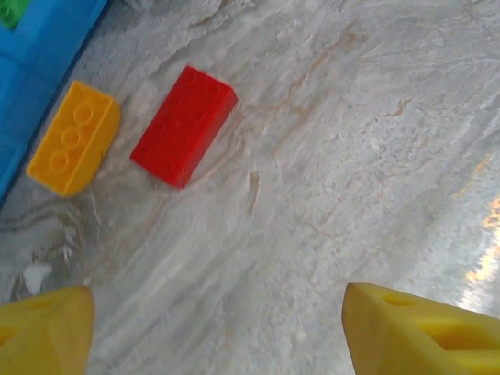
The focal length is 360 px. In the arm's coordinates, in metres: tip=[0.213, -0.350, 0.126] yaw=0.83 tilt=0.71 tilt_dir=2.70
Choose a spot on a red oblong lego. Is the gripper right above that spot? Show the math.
Red oblong lego: at (184, 126)
Spot straight below the gripper: (264, 277)
Offset right in the picture ≈ -0.038 m
Offset up in the picture ≈ 0.082 m
Picture right, in the arm's axes = (cos(yaw), sin(yaw)) = (cos(0.83), sin(0.83)) = (0.675, 0.738)
Picture up, in the arm's axes = (-sin(yaw), cos(yaw)) = (-0.738, 0.675)
Move = offset right × picture right + offset up × picture up = -0.038 × (0.675, 0.738) + 0.082 × (-0.738, 0.675) = (-0.086, 0.027) m
Goal = tip + move = (0.213, -0.350) + (-0.086, 0.027) = (0.127, -0.323) m
Distance to move = √((-0.086)² + 0.027²) = 0.090 m
Lined up (within 0.02 m)? 0.090 ≥ 0.02, so no
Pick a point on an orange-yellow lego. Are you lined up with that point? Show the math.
Orange-yellow lego: at (74, 137)
Spot straight below the gripper: (264, 277)
Offset right in the picture ≈ -0.108 m
Offset up in the picture ≈ 0.080 m
Picture right, in the arm's axes = (cos(yaw), sin(yaw)) = (cos(0.83), sin(0.83)) = (0.675, 0.738)
Picture up, in the arm's axes = (-sin(yaw), cos(yaw)) = (-0.738, 0.675)
Move = offset right × picture right + offset up × picture up = -0.108 × (0.675, 0.738) + 0.080 × (-0.738, 0.675) = (-0.132, -0.026) m
Goal = tip + move = (0.213, -0.350) + (-0.132, -0.026) = (0.081, -0.376) m
Distance to move = √((-0.132)² + (-0.026)²) = 0.135 m
Lined up (within 0.02 m)? 0.135 ≥ 0.02, so no
